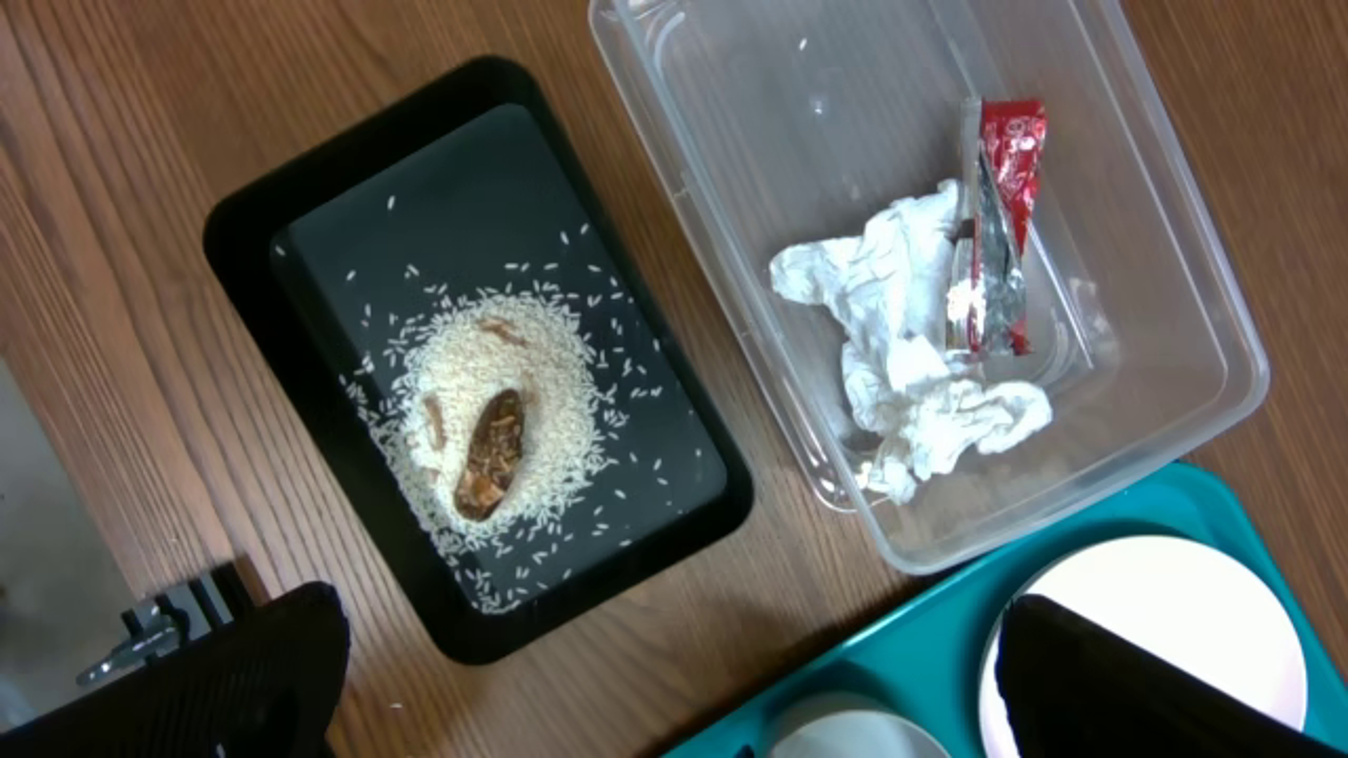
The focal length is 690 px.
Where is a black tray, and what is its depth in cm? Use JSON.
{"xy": [460, 154], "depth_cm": 36.8}
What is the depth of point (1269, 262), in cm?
39.6
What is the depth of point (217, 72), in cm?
36.2
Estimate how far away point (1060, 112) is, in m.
0.341
